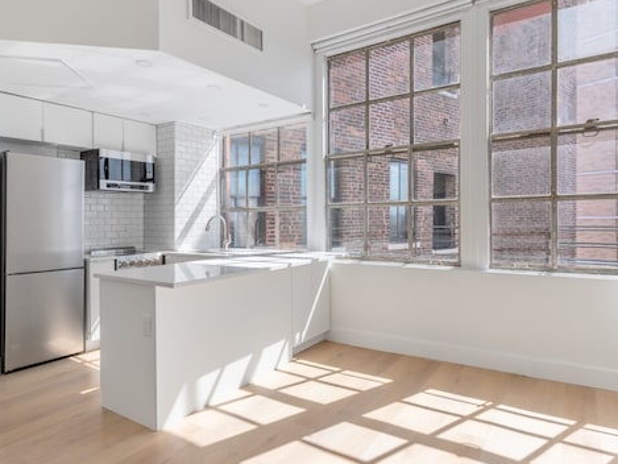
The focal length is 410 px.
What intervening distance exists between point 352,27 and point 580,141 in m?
2.32

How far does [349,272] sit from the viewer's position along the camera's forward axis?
4.09 meters

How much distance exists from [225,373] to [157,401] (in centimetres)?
56

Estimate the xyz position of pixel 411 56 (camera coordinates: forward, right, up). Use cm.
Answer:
(381, 98, 166)

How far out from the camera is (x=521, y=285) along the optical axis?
3.16 m

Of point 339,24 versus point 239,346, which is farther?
point 339,24

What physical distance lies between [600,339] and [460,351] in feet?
3.35

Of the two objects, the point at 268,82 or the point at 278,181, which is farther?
the point at 278,181

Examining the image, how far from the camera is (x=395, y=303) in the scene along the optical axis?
3.79 m

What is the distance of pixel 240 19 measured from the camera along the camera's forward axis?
3437mm

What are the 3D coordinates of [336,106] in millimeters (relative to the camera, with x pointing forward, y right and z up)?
(4314, 298, 1329)

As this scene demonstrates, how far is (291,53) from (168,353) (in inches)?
118

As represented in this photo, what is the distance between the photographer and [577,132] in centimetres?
299

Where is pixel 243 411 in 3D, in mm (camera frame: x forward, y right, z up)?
(2730, -418, -1156)

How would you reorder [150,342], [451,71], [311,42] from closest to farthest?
[150,342] < [451,71] < [311,42]

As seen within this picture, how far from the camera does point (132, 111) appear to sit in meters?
4.39

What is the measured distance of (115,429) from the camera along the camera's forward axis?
2563mm

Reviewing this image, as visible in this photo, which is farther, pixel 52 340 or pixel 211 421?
pixel 52 340

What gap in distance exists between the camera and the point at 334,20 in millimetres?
4109

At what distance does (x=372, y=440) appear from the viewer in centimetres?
235

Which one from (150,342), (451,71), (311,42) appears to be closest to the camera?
(150,342)

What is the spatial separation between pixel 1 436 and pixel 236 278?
1.59m

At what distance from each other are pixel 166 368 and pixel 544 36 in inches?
143
